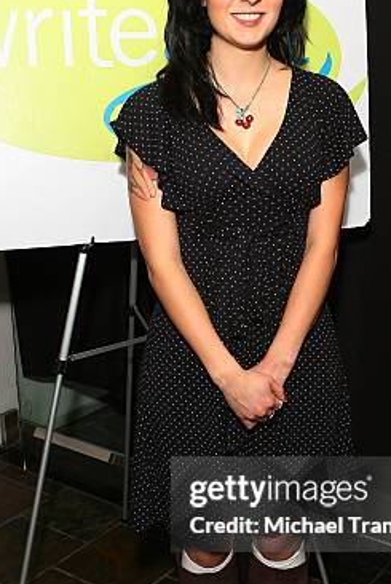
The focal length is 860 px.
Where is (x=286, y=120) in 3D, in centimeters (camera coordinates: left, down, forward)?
(-16, -31, 155)

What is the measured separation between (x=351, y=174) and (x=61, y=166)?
2.07 ft

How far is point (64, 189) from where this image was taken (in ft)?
5.87

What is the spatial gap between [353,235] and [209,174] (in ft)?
2.23

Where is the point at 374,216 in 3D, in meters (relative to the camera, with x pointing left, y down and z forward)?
(-0.42, -0.18, 2.03)

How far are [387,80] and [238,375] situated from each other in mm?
840

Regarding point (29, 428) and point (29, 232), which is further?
point (29, 428)

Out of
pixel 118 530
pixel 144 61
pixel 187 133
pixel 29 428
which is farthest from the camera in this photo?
pixel 29 428

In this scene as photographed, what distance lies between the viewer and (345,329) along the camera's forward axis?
2.14 m

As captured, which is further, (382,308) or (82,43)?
(382,308)

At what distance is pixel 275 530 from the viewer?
5.50ft

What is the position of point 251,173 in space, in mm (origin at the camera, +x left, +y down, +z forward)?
(-98, -207, 1512)

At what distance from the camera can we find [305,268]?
1575mm

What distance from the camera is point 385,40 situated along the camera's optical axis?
1934mm

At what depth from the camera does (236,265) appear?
155 cm

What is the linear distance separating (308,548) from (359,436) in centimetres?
35

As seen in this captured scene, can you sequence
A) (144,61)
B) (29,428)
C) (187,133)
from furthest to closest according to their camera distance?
(29,428) → (144,61) → (187,133)

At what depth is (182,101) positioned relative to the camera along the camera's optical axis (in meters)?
1.52

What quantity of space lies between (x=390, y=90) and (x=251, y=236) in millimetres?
630

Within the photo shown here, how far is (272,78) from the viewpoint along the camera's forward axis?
1589mm

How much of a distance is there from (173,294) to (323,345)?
0.32 meters

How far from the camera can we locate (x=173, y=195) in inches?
60.6

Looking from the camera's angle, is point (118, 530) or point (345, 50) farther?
point (118, 530)
